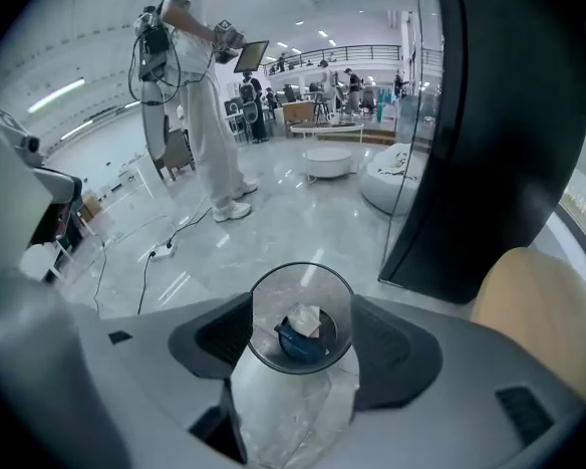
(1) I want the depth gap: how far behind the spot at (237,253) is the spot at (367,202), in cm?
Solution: around 16.4 centimetres
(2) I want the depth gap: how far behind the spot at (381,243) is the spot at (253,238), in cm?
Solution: around 16.2 centimetres
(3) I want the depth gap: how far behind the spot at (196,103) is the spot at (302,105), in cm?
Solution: around 196.9 centimetres
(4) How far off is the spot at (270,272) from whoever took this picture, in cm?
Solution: around 36.4 centimetres
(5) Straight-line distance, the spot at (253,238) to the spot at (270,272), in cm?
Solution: around 51.3 centimetres
